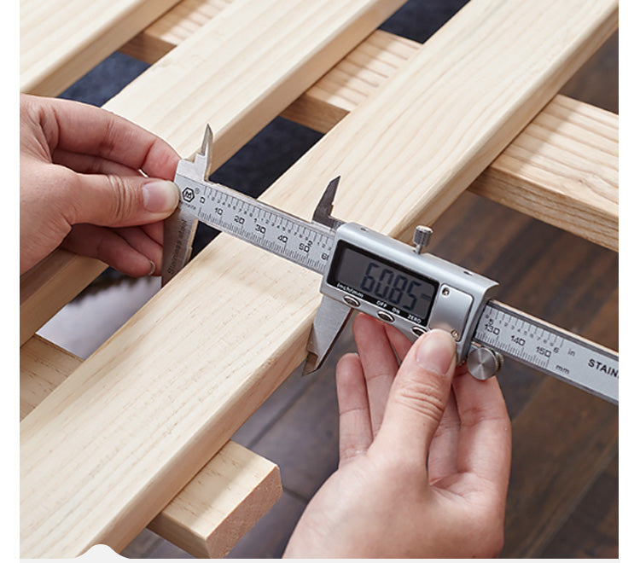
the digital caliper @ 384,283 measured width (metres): 0.072
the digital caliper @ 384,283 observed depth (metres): 0.483
